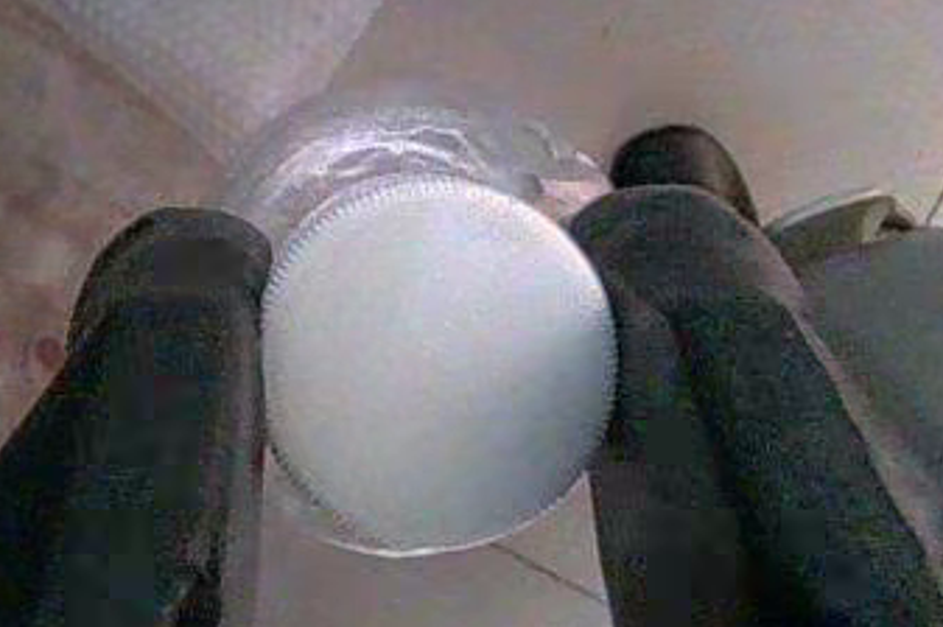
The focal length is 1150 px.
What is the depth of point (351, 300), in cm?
8.9
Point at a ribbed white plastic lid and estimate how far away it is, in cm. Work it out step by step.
Location: (440, 351)
Opposite edges: (439, 177), (439, 547)
Size in the image = 547 - 177 = 370 px
Real size ~ 2.9 cm
Distance from the camera = focal length * real size / size in the image = 1150 * 2.9 / 370 = 9.0 cm
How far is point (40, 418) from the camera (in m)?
0.07
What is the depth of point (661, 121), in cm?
60.4
